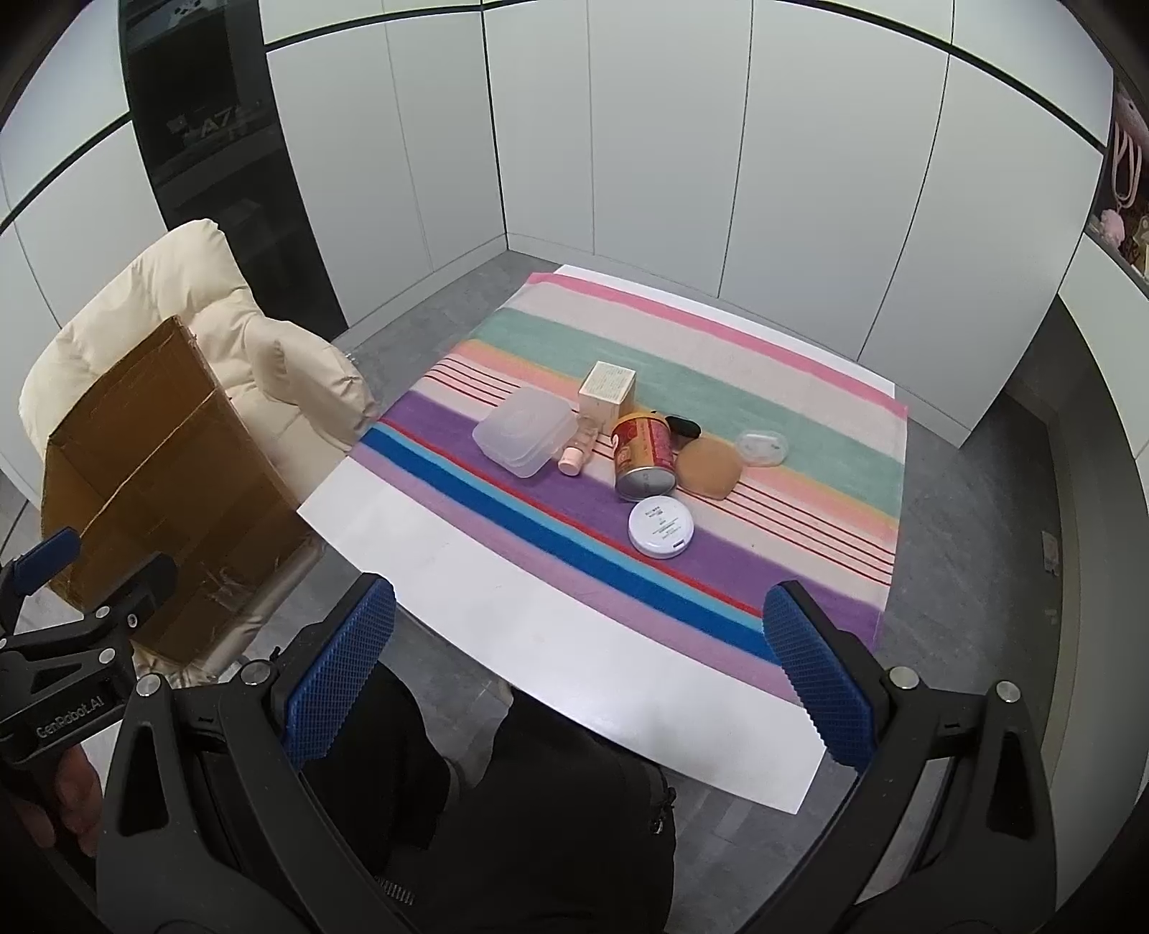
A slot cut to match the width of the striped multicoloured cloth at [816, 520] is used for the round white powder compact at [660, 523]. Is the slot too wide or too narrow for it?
Too wide.
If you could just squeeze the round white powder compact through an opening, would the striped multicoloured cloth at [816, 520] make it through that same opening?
No.
